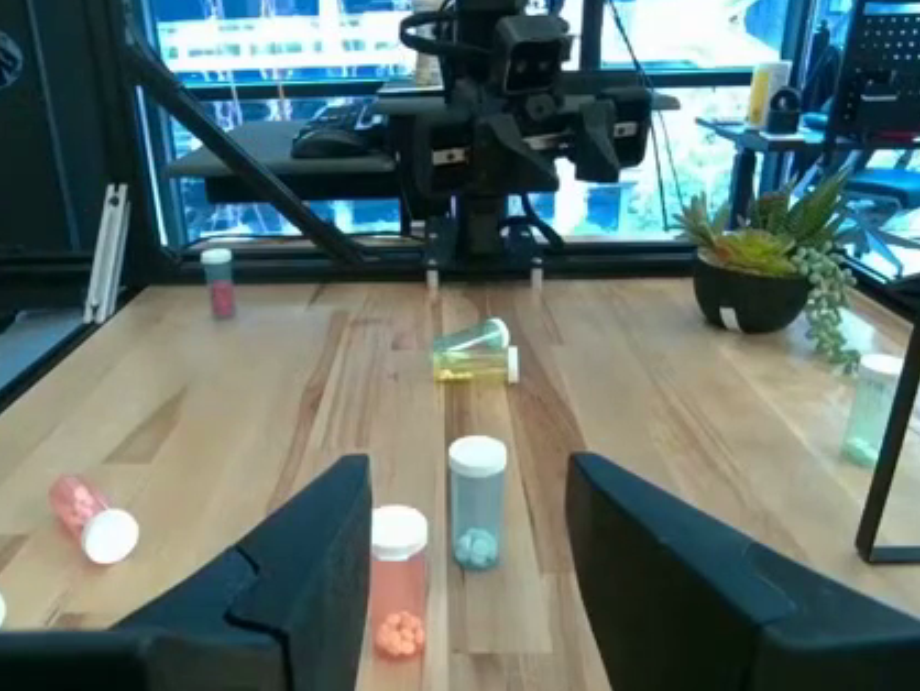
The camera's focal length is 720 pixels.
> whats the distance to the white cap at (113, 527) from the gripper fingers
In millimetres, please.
302
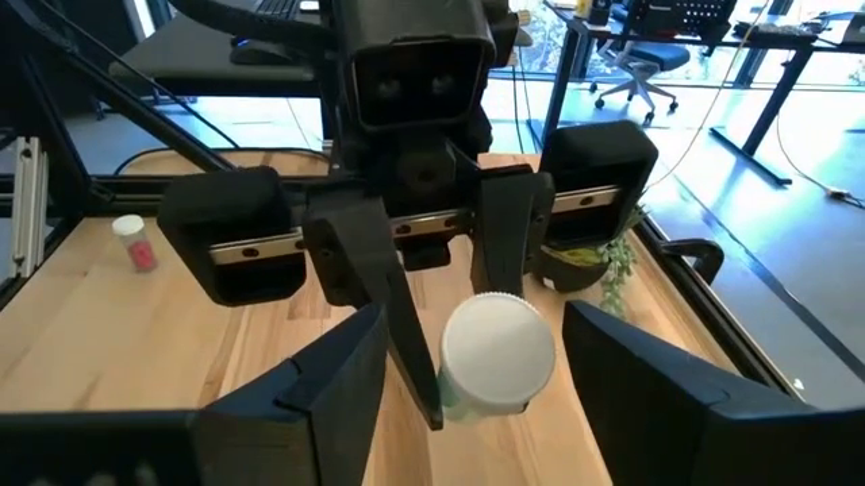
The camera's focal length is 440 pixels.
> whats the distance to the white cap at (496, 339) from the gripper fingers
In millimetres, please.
7
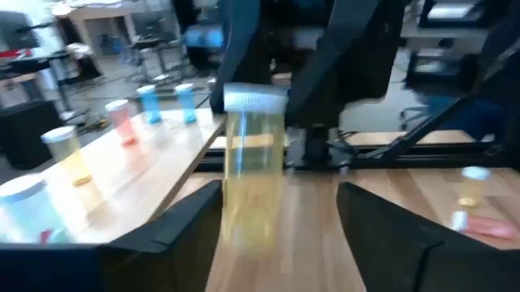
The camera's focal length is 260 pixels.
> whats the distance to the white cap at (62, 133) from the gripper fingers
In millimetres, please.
273
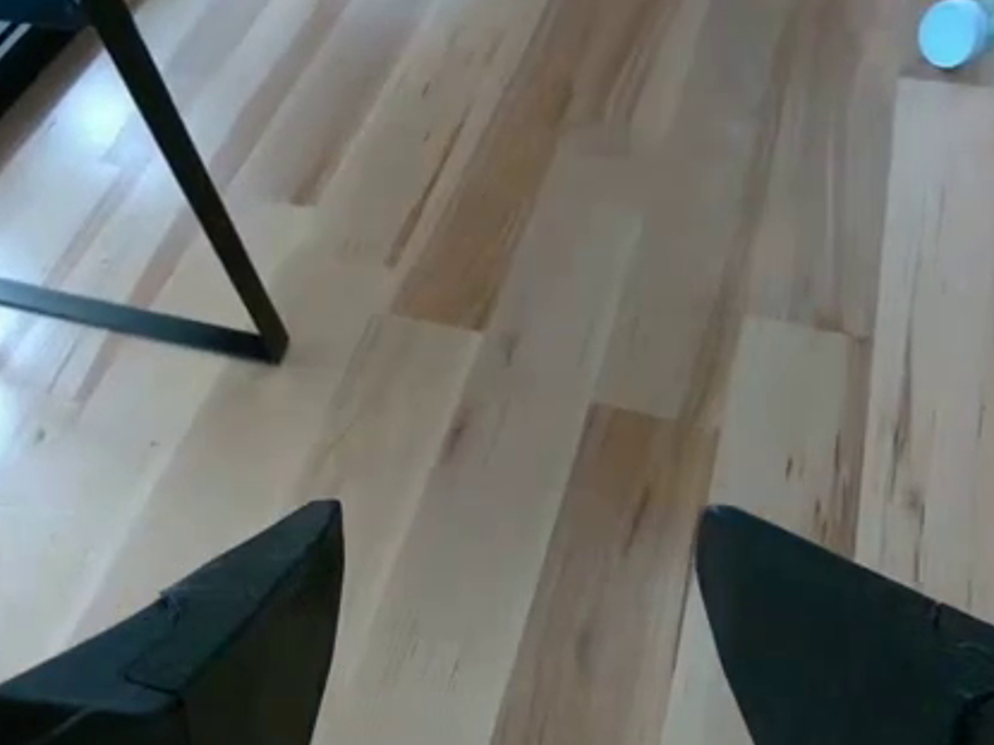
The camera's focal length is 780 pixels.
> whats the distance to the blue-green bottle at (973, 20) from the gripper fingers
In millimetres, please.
333
